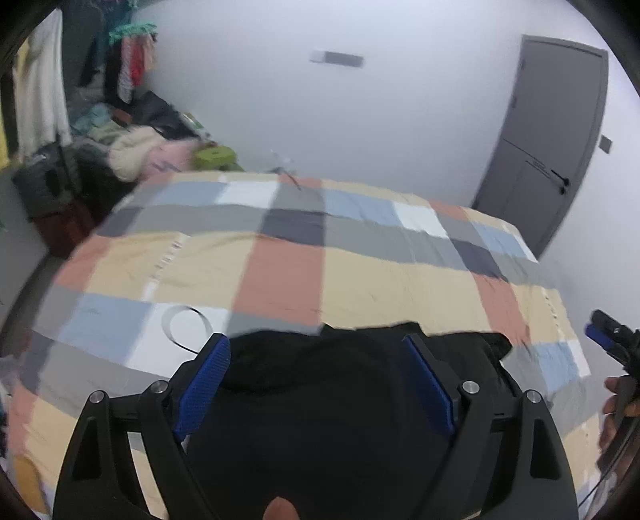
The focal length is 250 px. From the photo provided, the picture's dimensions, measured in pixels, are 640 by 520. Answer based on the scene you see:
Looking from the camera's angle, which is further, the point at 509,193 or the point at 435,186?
the point at 435,186

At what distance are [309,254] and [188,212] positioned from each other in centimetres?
41.4

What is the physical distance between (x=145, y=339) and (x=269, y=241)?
1.285 ft

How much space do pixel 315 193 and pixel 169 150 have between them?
45.93 inches

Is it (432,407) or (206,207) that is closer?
(432,407)

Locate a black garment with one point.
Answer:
(320, 400)

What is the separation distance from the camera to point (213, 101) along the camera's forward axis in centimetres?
138.2

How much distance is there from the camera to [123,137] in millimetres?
1100

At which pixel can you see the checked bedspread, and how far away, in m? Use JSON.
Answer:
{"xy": [279, 272], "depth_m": 0.570}

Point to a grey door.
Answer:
(548, 140)

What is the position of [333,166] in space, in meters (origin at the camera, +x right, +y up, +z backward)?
(0.138, 0.790, -1.784)

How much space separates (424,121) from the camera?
1.463 meters

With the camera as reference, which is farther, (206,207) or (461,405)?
(206,207)

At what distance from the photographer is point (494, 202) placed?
1589mm

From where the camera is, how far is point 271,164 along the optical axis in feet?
5.836

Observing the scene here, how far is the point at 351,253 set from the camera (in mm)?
647

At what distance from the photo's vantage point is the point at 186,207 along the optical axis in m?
0.705

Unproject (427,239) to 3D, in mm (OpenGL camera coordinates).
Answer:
(360, 96, -733)

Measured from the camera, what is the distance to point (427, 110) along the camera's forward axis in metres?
1.398

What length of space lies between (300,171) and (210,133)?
78.5cm
